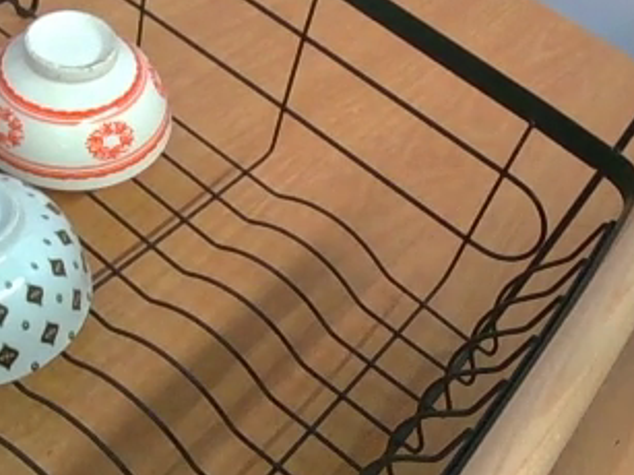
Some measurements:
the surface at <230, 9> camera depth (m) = 0.63
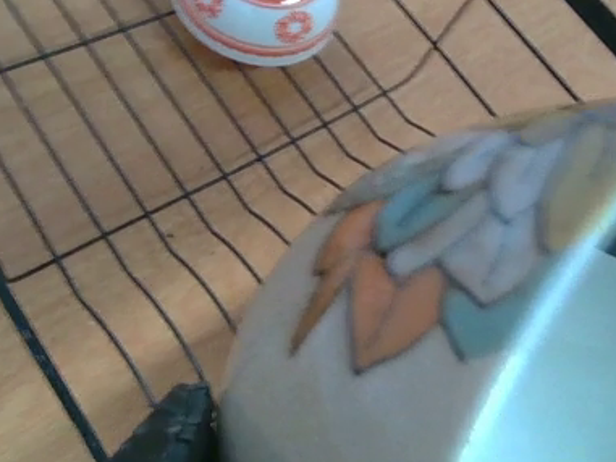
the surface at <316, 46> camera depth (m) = 0.41
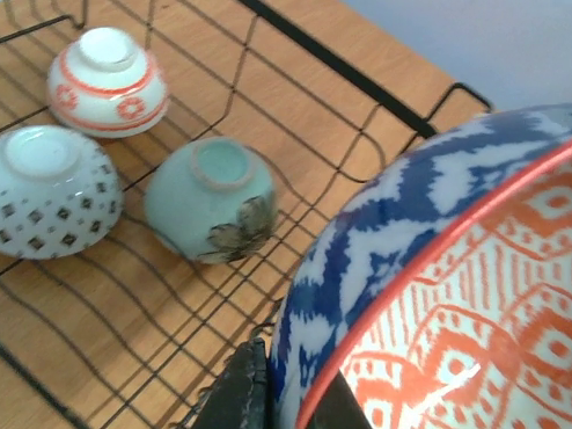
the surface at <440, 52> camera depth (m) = 0.73
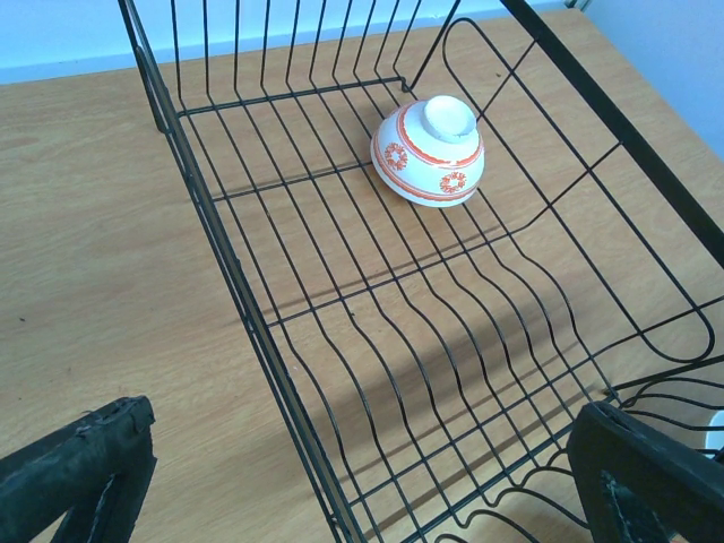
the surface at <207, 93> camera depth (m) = 0.43
